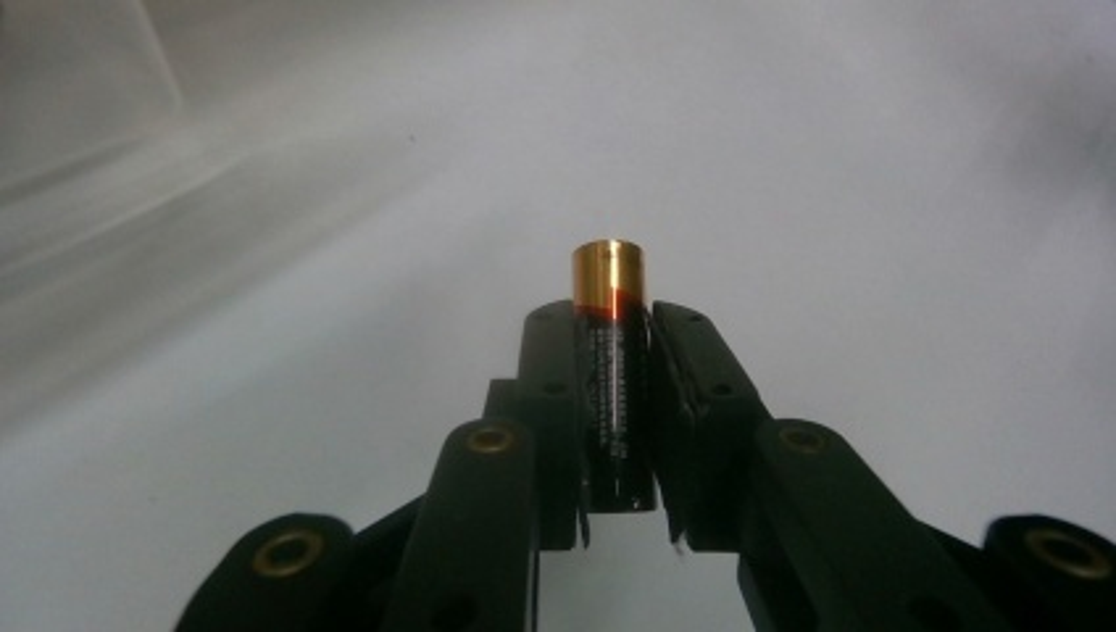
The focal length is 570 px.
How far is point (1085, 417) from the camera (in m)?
0.217
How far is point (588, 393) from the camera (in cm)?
9.3
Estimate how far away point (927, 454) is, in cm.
18.9
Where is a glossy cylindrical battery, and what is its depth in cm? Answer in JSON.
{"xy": [609, 312], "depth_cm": 9.3}
